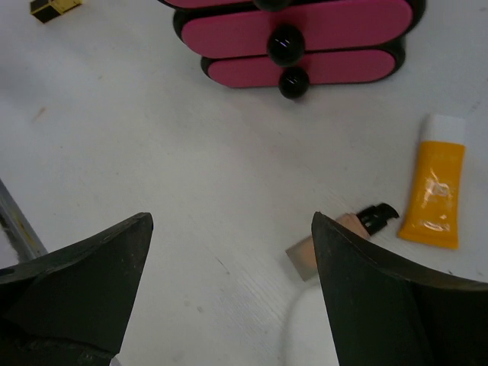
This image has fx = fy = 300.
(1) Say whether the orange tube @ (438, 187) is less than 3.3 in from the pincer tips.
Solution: no
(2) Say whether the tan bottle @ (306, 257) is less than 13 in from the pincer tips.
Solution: yes
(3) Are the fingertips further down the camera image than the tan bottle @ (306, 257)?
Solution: no
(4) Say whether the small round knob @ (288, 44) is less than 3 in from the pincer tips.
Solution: no
